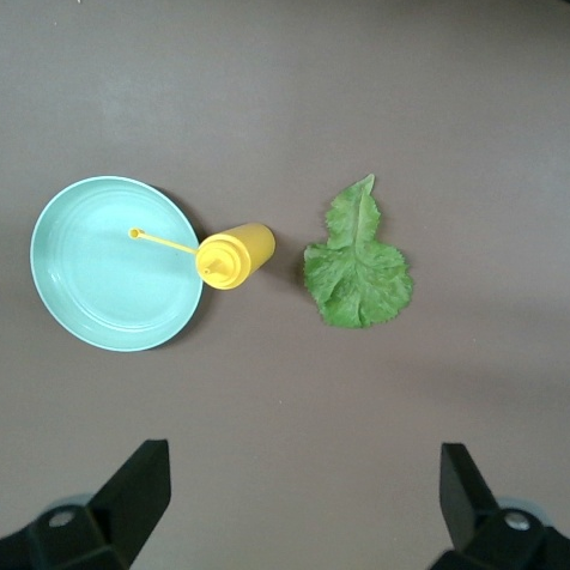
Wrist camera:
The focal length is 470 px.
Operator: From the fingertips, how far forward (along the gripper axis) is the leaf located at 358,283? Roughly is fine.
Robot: ~36 centimetres.
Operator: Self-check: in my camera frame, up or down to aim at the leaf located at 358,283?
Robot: Up.
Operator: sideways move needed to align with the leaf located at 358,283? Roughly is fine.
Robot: Right: 4 centimetres.
